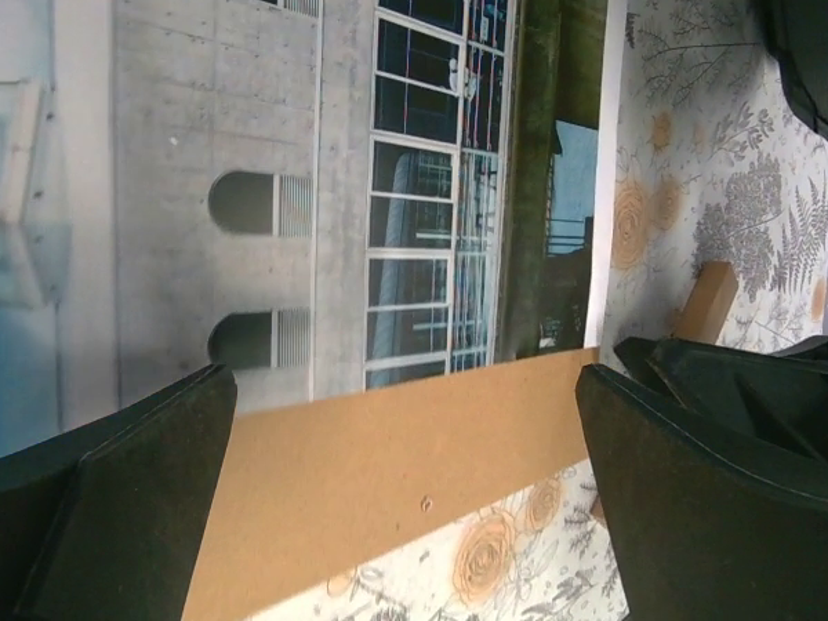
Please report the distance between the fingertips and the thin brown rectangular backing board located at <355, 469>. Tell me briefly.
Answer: 6.1 centimeters away.
